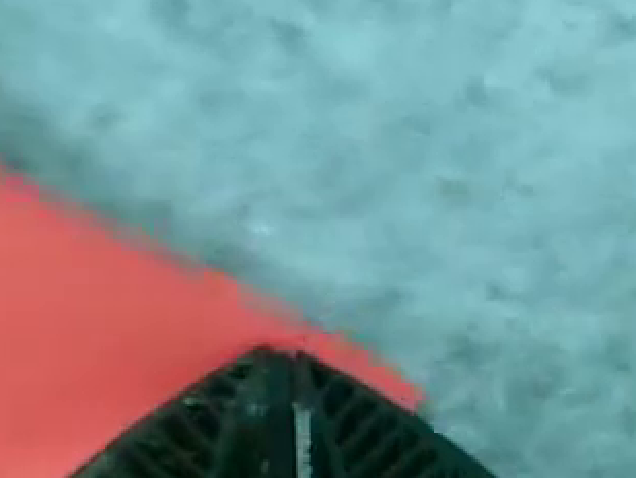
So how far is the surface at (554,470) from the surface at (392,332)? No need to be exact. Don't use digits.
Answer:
three centimetres
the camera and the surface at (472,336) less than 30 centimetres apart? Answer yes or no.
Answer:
yes
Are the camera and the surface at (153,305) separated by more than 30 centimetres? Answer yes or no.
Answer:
no
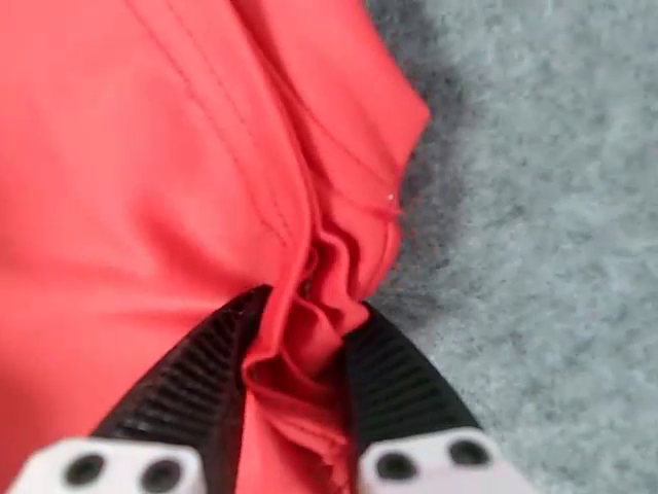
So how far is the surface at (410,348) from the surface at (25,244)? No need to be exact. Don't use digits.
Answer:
ten centimetres
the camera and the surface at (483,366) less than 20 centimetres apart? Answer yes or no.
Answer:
yes
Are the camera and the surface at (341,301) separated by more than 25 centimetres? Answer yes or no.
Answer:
no
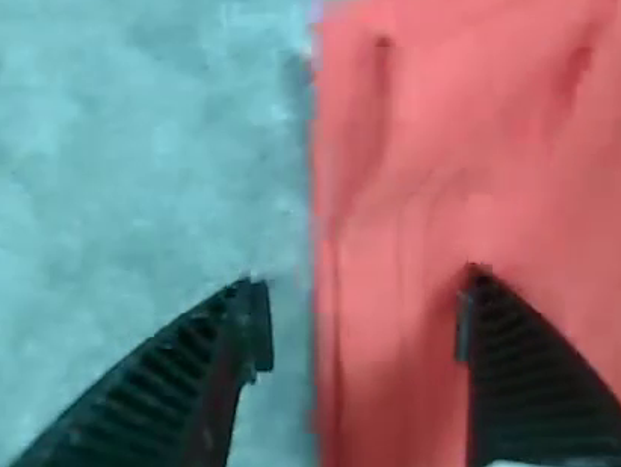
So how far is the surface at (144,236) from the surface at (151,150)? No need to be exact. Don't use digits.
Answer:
two centimetres
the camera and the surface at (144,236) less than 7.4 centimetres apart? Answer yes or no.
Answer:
no
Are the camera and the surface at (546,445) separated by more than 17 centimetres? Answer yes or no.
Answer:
no
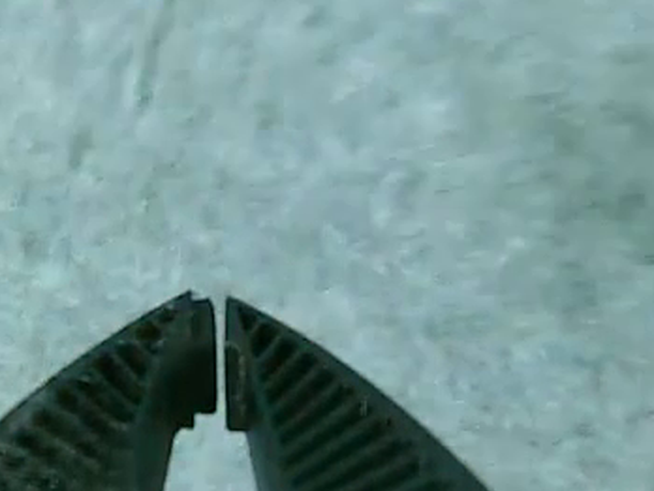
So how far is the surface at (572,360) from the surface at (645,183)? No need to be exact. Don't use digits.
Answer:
five centimetres
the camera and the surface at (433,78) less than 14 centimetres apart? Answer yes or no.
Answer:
no
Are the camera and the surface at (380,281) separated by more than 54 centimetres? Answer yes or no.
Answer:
no
